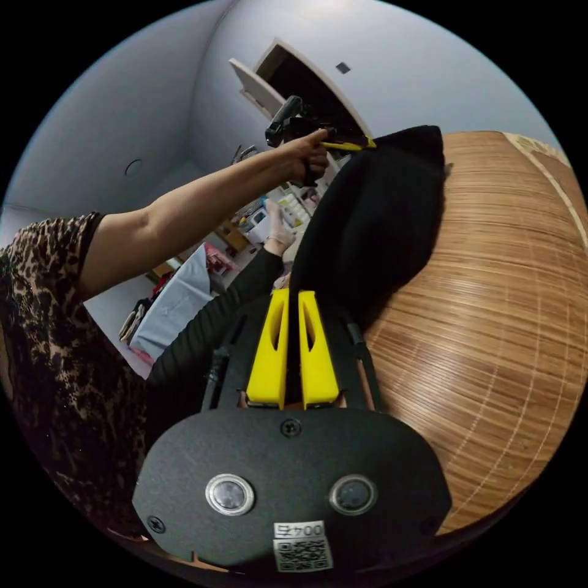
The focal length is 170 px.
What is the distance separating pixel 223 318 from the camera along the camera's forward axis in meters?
0.534

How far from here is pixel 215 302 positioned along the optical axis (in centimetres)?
56.6

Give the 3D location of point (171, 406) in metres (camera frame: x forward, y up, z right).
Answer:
(0.335, -0.292, -0.334)

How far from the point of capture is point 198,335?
47.8cm

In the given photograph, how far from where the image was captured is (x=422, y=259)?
11.02 inches

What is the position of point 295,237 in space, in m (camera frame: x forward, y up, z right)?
(0.866, 0.318, 0.000)

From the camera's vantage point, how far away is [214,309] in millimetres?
551

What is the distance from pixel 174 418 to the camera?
31.2 centimetres

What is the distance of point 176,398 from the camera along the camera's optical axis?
362 mm

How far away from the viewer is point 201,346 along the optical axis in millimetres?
457

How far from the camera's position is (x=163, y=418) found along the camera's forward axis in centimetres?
28.7

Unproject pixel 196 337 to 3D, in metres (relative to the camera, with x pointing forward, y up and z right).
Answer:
(0.474, -0.123, -0.306)
